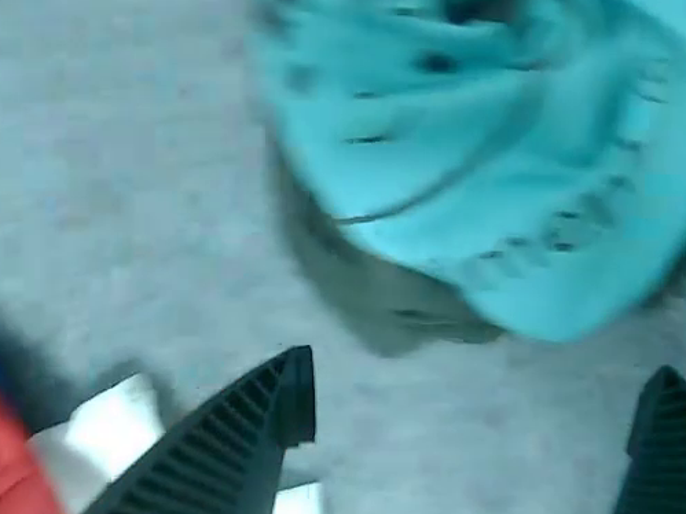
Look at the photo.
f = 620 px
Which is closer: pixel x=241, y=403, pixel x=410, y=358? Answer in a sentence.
The nearer one is pixel x=241, y=403.
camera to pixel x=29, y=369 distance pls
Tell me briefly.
Somewhere near 26.2 centimeters.
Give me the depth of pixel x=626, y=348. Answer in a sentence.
It's roughly 22.9 centimeters from the lens.
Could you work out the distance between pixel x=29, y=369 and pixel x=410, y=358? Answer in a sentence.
The distance is about 15.9 centimeters.
